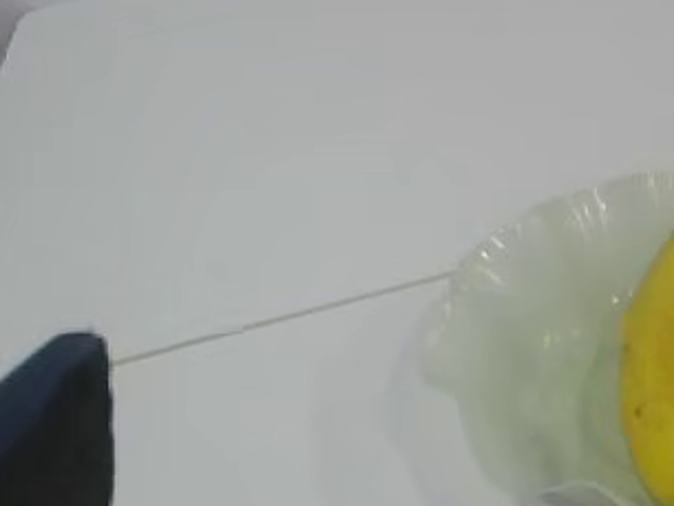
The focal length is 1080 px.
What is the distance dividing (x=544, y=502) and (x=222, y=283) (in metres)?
0.255

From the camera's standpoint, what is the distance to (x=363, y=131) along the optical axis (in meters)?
0.762

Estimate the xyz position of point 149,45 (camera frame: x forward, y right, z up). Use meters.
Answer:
(0.963, -0.168, 0.185)

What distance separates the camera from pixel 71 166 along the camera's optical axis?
0.821 metres

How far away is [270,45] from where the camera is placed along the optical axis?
0.906m

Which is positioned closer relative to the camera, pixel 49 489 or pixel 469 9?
pixel 49 489

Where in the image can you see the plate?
(518, 334)

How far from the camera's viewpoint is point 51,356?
0.114 meters

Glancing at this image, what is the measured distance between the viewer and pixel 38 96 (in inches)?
36.64

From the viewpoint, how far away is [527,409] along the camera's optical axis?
1.683 ft

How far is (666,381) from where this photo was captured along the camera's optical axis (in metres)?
0.451

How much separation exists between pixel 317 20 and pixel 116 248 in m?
0.308

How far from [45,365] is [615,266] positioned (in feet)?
1.552

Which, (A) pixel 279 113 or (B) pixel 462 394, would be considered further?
(A) pixel 279 113

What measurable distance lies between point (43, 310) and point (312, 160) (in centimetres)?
20.0

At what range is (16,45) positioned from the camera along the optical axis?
1.035 meters

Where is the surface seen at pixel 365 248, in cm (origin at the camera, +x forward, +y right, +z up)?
(65.7, 1.7, 0.3)

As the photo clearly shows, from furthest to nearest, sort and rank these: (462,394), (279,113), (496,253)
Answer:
(279,113) → (496,253) → (462,394)
